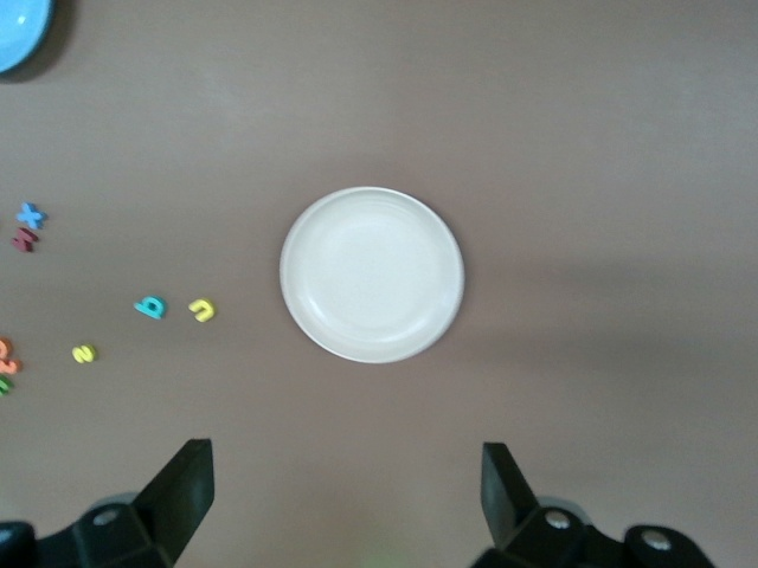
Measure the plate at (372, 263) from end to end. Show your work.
Physical span: about 20.2 cm
Endpoints: (280, 275), (463, 275)
Span in the image = 463 - 280 = 183 px
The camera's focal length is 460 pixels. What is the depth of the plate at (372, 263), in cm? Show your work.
Depth = focal length * physical span / span in the image = 460 * 20.2 / 183 = 50.8 cm
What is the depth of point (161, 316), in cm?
56.0
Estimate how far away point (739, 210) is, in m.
0.478
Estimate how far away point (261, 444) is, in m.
0.601
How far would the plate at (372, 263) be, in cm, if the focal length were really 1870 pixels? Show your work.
Depth = focal length * physical span / span in the image = 1870 * 20.2 / 183 = 206.4 cm
